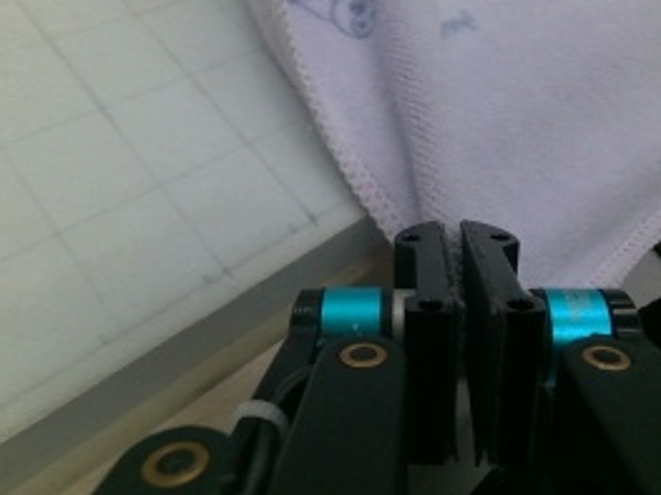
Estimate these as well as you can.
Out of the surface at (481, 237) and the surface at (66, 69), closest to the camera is the surface at (481, 237).
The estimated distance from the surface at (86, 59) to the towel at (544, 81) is 111 mm.
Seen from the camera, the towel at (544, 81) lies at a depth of 134 mm.
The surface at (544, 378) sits 73 mm from the camera.
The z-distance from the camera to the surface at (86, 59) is 133 mm.
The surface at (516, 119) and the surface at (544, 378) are 75 mm apart.
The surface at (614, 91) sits 141 mm from the camera.
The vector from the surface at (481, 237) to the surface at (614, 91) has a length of 82 mm.
